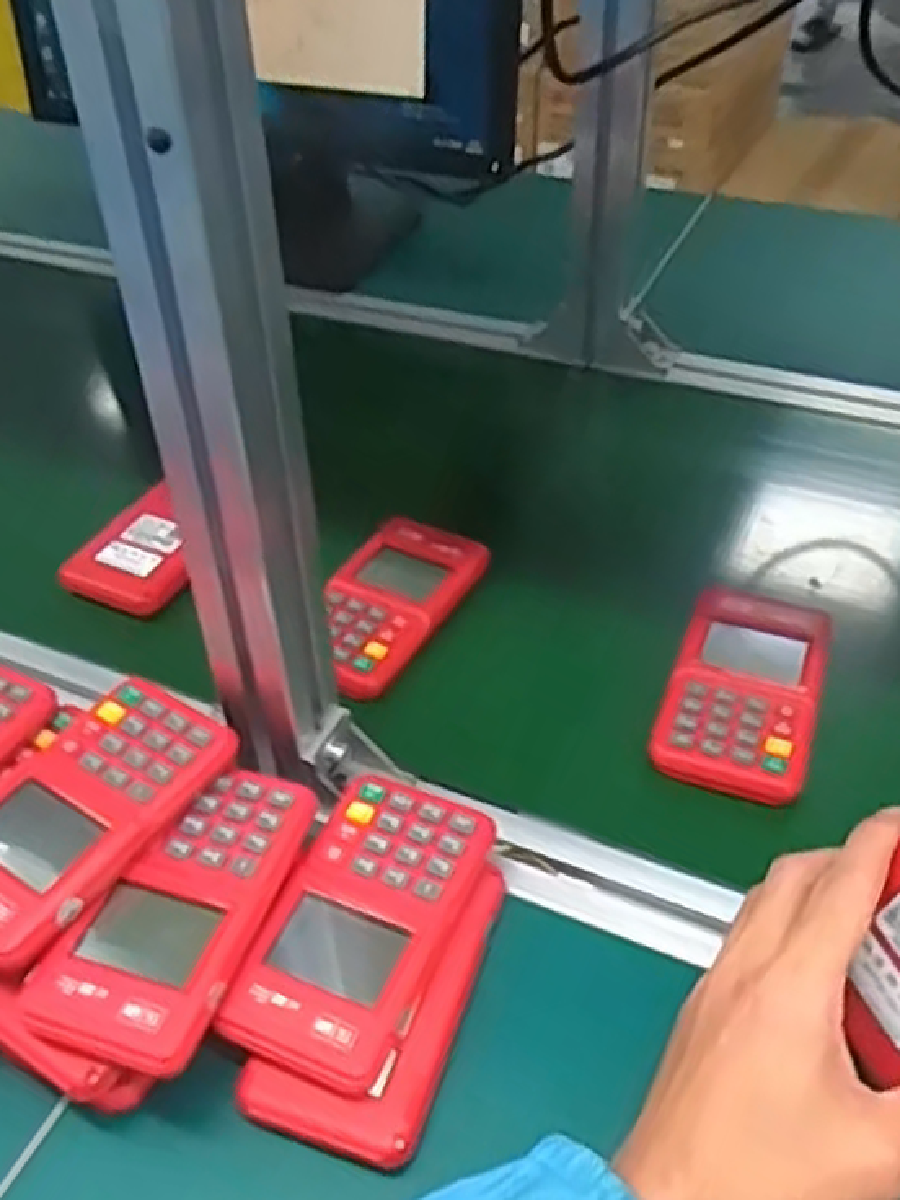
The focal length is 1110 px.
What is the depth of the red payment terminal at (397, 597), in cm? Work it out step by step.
Edge pixels: (475, 540), (341, 694)
Physical size ≈ 11.5 cm
Size in the image = √((475 - 341)² + (694 - 540)²) = 204 px
Depth = focal length × physical size / size in the image = 1110 × 11.5 / 204 = 62.6 cm
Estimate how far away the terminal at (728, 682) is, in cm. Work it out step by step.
Edge pixels: (770, 597), (718, 793)
Physical size ≈ 10.2 cm
Size in the image = √((770 - 718)² + (793 - 597)²) = 203 px
Depth = focal length × physical size / size in the image = 1110 × 10.2 / 203 = 55.8 cm
